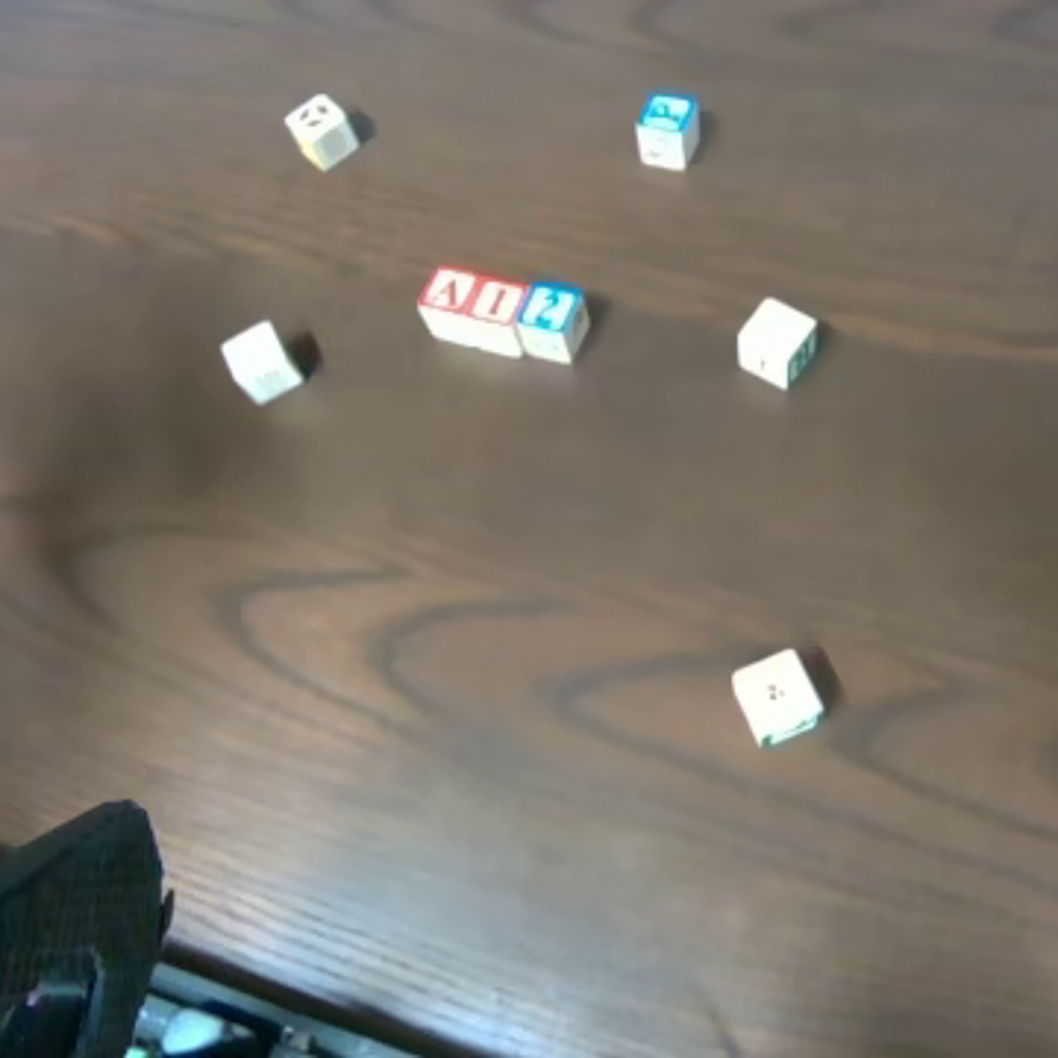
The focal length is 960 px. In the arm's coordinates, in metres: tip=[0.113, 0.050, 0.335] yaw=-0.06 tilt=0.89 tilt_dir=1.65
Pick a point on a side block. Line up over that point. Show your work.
Side block: at (780, 342)
Where the gripper would land: (747, 959)
Error right in the picture ≈ 0.034 m
Error up in the picture ≈ 0.289 m
Picture right, in the arm's axes = (cos(yaw), sin(yaw)) = (cos(-0.06), sin(-0.06)) = (0.998, -0.060)
Picture up, in the arm's axes = (-sin(yaw), cos(yaw)) = (0.060, 0.998)
Move = error right × picture right + error up × picture up = 0.034 × (0.998, -0.060) + 0.289 × (0.060, 0.998) = (0.051, 0.286) m
New position = tip + move = (0.113, 0.050) + (0.051, 0.286) = (0.164, 0.336) m
Distance to move = √(0.051² + 0.286²) = 0.291 m
Lined up before moving (within 0.02 m)? 0.291 ≥ 0.02, so no
